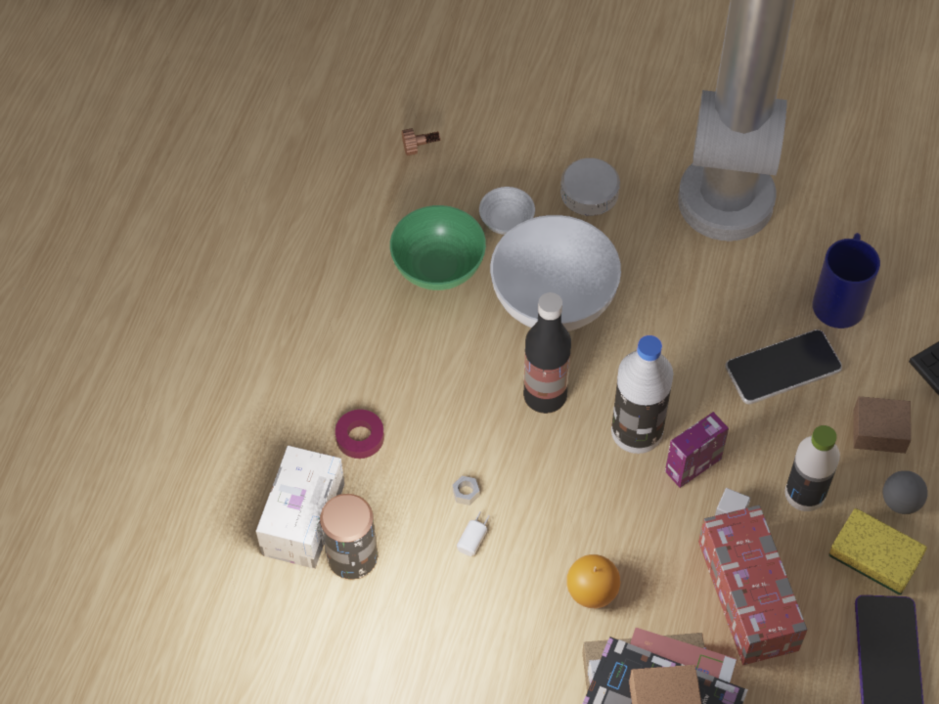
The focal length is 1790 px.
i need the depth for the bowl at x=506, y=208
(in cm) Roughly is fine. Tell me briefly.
259 cm, roughly.
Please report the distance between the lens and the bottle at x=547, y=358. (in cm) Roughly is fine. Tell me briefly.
The depth is 230 cm.
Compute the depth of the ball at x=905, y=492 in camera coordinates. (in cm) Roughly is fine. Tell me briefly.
It's roughly 230 cm from the lens.
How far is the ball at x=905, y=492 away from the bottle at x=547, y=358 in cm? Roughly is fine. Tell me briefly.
Looks like 49 cm.
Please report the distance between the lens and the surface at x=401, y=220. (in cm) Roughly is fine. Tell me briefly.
Looks like 252 cm.
